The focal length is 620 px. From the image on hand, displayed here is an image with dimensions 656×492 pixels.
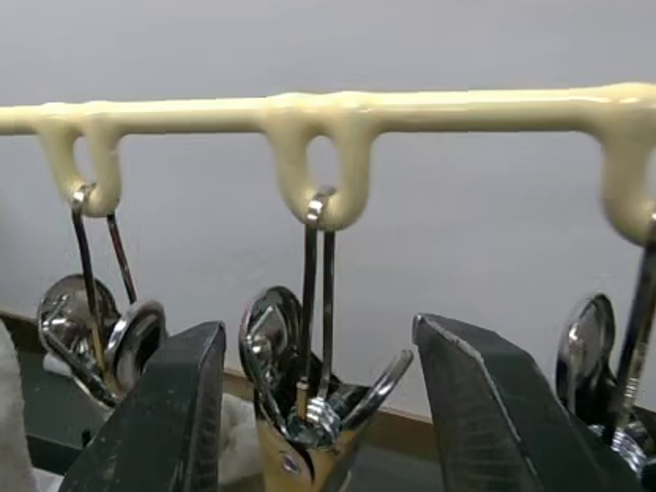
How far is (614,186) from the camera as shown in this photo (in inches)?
3.64

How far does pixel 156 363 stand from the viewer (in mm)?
85

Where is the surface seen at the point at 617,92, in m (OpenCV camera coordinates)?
(0.040, -0.021, 0.091)

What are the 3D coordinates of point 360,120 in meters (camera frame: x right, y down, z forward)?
(0.005, -0.020, 0.101)

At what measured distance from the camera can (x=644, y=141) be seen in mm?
90

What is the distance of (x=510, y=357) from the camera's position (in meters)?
0.083

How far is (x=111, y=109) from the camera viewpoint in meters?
0.111

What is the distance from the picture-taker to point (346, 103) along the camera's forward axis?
0.101 metres

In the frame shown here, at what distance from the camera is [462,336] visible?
9.5 cm

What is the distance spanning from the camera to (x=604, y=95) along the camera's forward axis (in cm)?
9.1

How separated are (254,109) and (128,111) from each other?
0.024 m

